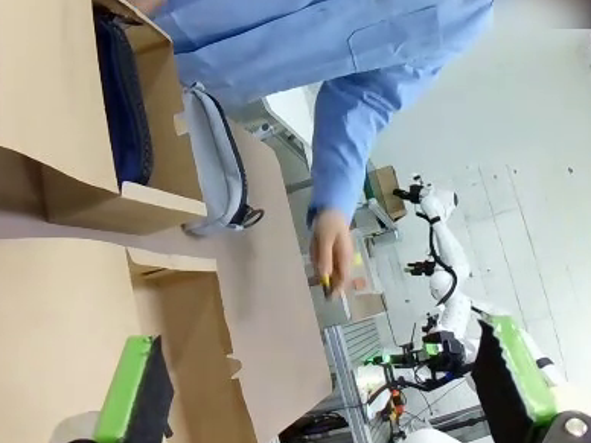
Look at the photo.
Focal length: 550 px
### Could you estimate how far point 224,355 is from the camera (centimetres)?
roughly 60.2cm

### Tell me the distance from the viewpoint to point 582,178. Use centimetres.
roughly 336.4cm

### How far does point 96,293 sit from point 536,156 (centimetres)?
roughly 359.7cm

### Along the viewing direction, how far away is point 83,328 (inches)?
roughly 14.5in

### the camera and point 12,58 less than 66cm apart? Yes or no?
yes

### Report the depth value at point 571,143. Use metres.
roughly 3.421m

